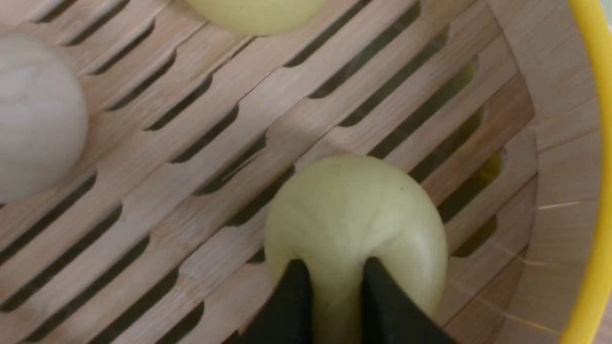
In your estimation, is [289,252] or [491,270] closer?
[289,252]

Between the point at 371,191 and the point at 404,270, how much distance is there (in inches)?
0.83

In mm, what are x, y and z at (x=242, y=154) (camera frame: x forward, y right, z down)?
(149, -25, -9)

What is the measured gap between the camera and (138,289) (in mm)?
141

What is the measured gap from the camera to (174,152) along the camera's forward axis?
147 mm

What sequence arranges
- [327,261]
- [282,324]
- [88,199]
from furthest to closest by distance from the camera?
[88,199], [327,261], [282,324]

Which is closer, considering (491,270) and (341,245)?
(341,245)

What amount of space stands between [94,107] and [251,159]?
0.181 feet

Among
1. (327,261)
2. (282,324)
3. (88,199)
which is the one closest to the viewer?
(282,324)

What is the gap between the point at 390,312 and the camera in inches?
3.38

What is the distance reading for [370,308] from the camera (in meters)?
0.093

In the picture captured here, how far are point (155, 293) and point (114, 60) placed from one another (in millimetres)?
82

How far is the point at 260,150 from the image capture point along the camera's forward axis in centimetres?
14.9

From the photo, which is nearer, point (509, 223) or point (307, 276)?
point (307, 276)

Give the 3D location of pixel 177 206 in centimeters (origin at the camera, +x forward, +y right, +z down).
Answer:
(14.4, -4.6, 0.9)

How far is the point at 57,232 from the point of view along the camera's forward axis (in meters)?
0.140

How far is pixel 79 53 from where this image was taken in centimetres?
14.9

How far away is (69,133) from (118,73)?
0.086 feet

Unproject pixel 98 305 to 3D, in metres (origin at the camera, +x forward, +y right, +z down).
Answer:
(0.139, -0.069, 0.040)

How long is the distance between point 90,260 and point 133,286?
1.6cm

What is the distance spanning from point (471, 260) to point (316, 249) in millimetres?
71

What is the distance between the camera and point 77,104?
0.140m

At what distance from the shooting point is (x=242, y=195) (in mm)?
147
